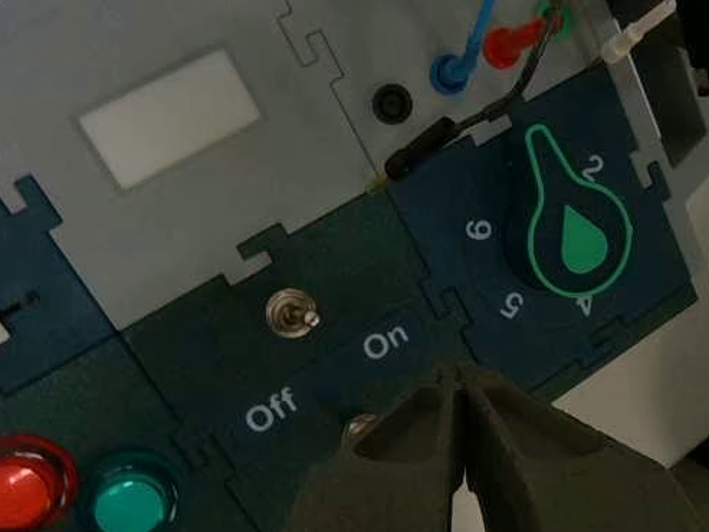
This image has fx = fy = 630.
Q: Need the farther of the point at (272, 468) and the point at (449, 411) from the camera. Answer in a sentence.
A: Of the two, the point at (272, 468) and the point at (449, 411), the farther is the point at (272, 468).
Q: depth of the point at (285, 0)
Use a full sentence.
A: The camera's distance to the point at (285, 0) comes out to 0.205 m.
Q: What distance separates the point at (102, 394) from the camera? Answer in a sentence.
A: The range from the camera to the point at (102, 394) is 0.208 m.
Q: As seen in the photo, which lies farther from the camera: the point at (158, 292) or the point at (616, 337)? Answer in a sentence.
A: Of the point at (158, 292) and the point at (616, 337), the camera is farther from the point at (616, 337).
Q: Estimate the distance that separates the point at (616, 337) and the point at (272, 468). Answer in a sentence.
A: The distance from the point at (616, 337) to the point at (272, 468) is 0.144 m.
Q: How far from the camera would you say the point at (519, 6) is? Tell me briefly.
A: The scene depth at the point at (519, 6) is 0.220 m.
